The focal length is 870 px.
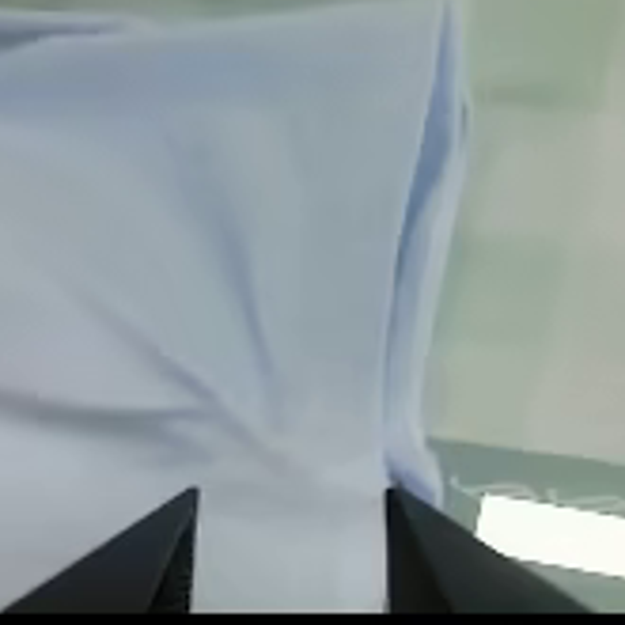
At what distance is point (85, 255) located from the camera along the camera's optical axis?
30.4 centimetres

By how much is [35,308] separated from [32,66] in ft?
0.29

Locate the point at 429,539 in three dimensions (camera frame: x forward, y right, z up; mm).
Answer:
(162, 22, -43)

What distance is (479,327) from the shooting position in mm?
298

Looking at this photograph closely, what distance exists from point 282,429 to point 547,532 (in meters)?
0.11

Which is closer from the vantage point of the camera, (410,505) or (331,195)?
(410,505)

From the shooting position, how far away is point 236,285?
0.30m

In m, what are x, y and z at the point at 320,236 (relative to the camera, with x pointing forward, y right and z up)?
(0.290, 0.002, 0.025)

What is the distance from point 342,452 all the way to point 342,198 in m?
0.10

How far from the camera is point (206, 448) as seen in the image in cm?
33.8

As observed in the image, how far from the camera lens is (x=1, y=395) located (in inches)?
13.34

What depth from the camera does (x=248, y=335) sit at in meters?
0.31

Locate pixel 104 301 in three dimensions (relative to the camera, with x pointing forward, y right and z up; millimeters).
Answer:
(312, -75, 4)

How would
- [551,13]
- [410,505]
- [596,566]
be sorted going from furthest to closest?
1. [596,566]
2. [551,13]
3. [410,505]

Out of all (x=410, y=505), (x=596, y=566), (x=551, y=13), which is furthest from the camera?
(x=596, y=566)

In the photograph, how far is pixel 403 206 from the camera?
0.923 feet

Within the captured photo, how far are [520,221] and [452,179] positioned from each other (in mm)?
26

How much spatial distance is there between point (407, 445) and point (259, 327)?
0.07m

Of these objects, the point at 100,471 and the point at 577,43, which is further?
the point at 100,471

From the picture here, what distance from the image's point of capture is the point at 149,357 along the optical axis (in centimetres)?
32.0

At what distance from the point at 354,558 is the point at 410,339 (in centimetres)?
10.8

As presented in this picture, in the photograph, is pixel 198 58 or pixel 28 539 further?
pixel 28 539

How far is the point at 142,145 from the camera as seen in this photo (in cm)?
28.3
